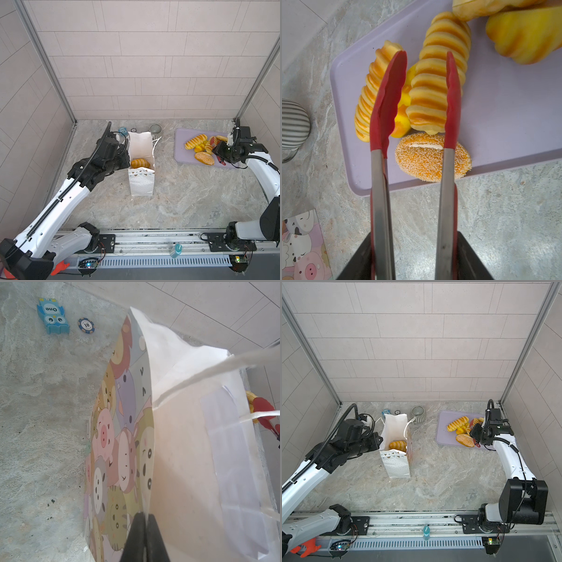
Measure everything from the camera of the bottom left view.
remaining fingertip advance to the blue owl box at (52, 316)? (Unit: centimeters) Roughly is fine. 35 centimeters
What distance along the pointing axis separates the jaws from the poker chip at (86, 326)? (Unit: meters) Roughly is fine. 0.40 meters
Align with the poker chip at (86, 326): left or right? left
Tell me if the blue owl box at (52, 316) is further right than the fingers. no
